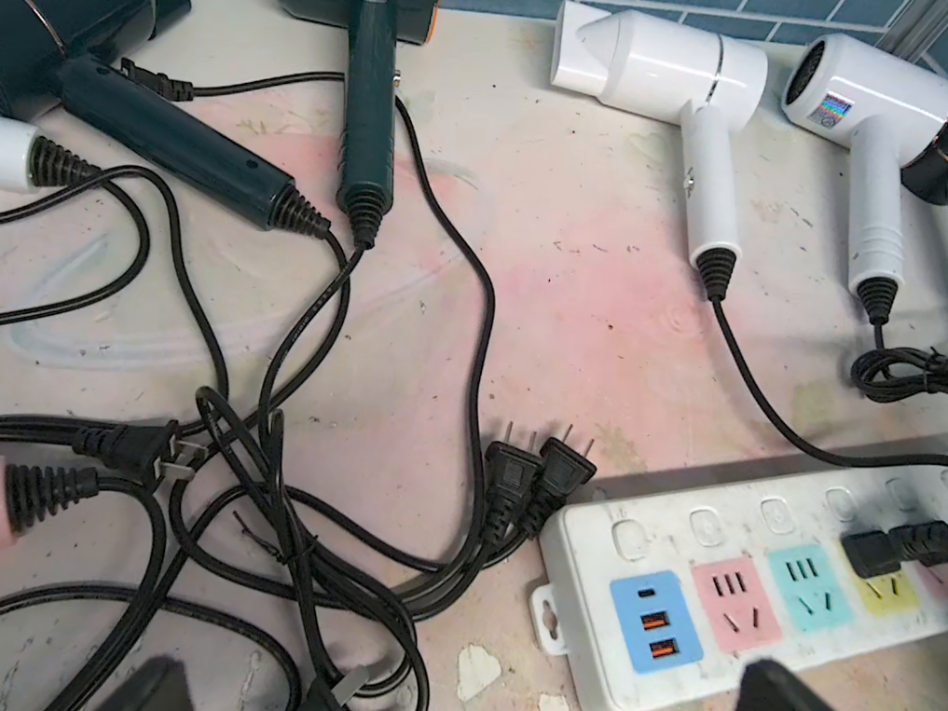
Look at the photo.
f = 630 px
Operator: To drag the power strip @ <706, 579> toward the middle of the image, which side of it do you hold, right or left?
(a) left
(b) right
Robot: a
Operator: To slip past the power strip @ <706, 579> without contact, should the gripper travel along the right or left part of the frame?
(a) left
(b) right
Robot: a
